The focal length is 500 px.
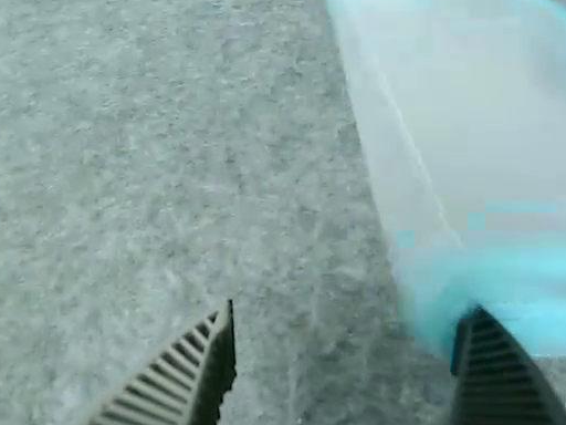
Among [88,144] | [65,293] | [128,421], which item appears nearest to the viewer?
[128,421]

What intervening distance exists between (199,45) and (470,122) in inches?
6.70

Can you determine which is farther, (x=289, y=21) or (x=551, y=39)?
(x=289, y=21)

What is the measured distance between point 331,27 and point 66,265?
20.1cm

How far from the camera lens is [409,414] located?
0.193 metres

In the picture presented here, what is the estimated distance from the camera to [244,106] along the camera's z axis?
28.0 cm

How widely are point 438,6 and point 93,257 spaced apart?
22.3 centimetres

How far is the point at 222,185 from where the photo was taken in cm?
25.4

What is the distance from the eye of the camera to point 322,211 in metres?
0.241

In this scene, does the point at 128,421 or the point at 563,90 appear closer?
the point at 128,421

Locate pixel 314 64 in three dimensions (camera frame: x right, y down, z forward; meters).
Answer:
(0.018, -0.085, 0.290)

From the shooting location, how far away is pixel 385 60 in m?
0.253

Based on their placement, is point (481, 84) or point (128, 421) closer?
point (128, 421)

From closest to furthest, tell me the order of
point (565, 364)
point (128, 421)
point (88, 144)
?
point (128, 421) → point (565, 364) → point (88, 144)

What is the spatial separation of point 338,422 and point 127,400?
126 millimetres

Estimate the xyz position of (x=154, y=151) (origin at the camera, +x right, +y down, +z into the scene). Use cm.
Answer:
(-6.9, -3.3, 26.9)

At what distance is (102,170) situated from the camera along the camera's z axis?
10.44 inches

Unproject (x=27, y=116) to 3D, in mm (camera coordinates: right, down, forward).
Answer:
(-148, -55, 293)

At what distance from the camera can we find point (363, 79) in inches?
10.17

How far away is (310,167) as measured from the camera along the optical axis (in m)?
0.254

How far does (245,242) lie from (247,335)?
0.147 feet

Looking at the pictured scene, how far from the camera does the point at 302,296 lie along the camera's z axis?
22.3cm

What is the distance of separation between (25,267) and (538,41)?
27.7cm
